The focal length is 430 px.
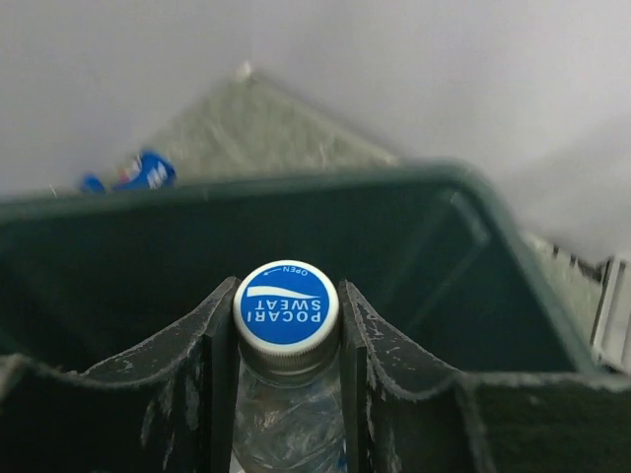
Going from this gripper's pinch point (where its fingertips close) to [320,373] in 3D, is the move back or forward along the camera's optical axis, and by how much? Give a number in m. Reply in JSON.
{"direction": "back", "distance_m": 0.023}

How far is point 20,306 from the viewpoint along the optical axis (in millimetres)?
209

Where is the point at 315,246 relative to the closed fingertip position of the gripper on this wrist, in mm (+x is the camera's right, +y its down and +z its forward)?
(8, -12, 115)

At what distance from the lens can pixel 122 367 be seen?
7.3cm

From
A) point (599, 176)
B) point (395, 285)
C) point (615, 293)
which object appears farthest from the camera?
point (615, 293)

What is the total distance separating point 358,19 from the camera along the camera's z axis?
62.0cm

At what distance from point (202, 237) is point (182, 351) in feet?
0.505

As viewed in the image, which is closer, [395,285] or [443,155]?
[395,285]

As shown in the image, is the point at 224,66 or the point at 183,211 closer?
the point at 183,211

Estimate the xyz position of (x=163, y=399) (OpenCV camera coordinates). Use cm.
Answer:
(-2.3, 2.5, 6.4)

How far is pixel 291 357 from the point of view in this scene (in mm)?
113

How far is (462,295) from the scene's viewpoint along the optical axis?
257 millimetres

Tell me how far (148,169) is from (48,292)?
36.4 centimetres

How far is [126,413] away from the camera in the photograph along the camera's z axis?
0.168 feet

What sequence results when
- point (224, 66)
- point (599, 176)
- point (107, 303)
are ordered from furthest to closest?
point (224, 66) > point (599, 176) > point (107, 303)

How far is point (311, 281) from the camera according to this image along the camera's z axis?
0.123 metres

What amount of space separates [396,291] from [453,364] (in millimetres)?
65

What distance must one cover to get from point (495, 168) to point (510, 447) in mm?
702

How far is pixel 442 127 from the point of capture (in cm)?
66.9

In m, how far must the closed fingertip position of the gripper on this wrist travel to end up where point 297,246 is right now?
0.111

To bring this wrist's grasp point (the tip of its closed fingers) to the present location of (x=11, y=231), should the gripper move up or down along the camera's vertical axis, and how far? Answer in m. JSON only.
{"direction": "up", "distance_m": 0.021}

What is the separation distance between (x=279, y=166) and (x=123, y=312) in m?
0.438

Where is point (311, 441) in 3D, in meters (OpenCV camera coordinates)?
(-0.001, 0.067, 0.137)

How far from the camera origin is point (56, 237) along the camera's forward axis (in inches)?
7.96

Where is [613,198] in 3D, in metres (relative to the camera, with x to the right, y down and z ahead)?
(0.422, -0.054, 0.601)

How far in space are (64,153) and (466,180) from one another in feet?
1.686

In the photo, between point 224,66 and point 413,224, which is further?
point 224,66
